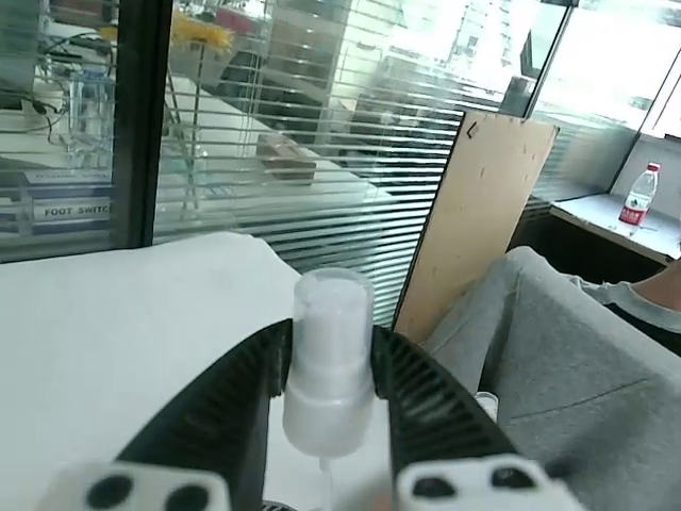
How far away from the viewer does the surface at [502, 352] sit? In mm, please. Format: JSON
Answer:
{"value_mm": 500}
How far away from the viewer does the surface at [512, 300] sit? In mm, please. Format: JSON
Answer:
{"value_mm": 481}
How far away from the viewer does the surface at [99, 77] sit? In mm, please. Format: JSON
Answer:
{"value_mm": 563}
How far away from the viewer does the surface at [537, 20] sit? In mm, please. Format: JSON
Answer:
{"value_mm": 960}
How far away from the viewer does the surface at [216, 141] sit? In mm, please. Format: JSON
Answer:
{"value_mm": 699}
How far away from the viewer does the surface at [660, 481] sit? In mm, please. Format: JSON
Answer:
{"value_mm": 394}
